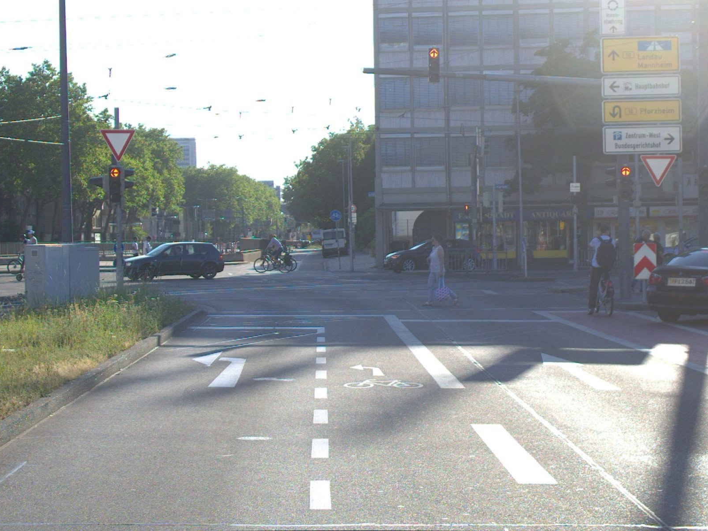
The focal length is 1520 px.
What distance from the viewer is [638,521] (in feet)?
26.9

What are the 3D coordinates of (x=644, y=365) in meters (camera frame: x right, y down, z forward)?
(3.58, 1.23, 18.74)

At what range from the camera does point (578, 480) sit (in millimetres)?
9570

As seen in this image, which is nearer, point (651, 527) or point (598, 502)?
point (651, 527)

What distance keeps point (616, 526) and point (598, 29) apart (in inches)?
2797

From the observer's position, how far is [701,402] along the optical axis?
14617 millimetres

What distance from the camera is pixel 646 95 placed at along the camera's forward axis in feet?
118

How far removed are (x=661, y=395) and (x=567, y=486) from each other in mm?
5822

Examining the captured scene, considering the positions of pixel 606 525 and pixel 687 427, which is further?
pixel 687 427

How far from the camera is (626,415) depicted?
1344cm

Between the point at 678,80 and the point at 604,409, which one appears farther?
the point at 678,80

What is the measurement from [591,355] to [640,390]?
14.1ft

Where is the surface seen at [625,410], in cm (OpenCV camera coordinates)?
(243, 129, 1357)

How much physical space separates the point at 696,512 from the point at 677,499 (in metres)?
0.44

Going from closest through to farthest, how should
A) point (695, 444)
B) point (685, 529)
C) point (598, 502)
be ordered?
point (685, 529) < point (598, 502) < point (695, 444)

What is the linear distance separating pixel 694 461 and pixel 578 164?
63.4 m

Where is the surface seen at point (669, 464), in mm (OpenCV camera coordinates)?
(2120, 1333, 10223)

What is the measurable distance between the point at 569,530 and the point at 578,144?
65.8 metres

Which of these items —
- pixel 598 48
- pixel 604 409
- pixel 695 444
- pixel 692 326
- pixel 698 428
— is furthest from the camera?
pixel 598 48

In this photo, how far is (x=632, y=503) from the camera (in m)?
8.83

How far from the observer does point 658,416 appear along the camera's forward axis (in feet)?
43.6

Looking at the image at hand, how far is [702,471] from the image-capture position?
10099mm

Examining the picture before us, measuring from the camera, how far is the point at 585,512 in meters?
8.47
